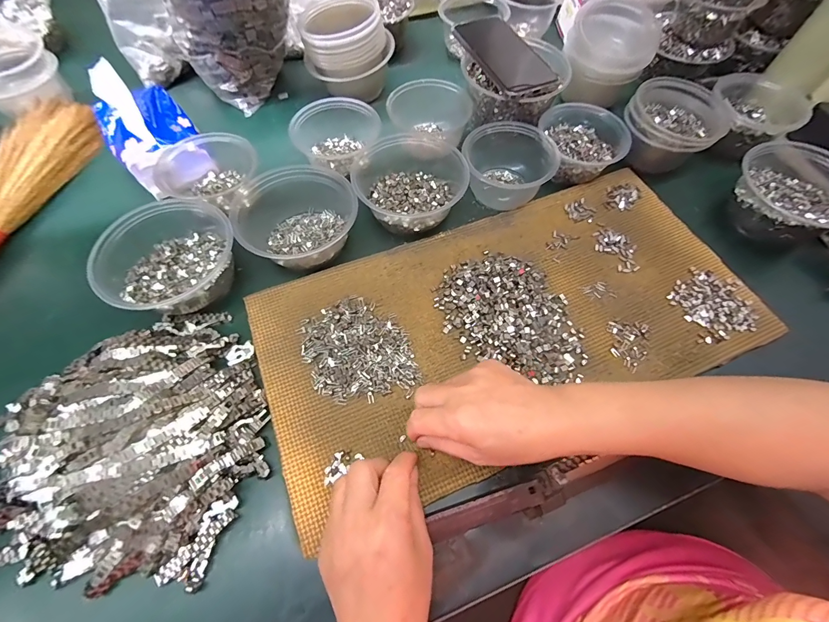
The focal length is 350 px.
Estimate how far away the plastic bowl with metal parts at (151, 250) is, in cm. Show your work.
Edge pixels: (86, 264), (234, 265)
Actual size ≈ 15.8 cm
Size in the image = √((234 - 86)² + (265 - 264)²) = 148 px
Depth = focal length × actual size / size in the image = 350 × 15.8 / 148 = 37.4 cm
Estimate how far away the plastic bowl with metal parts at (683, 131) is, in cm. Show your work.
Edge pixels: (624, 120), (730, 120)
Actual size ≈ 14.3 cm
Size in the image = 730 - 624 = 106 px
Depth = focal length × actual size / size in the image = 350 × 14.3 / 106 = 47.2 cm
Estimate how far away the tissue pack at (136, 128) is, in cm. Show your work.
Edge pixels: (101, 57), (161, 198)
Actual size ≈ 19.7 cm
Size in the image = √((161 - 101)² + (198 - 57)²) = 153 px
Depth = focal length × actual size / size in the image = 350 × 19.7 / 153 = 45.1 cm
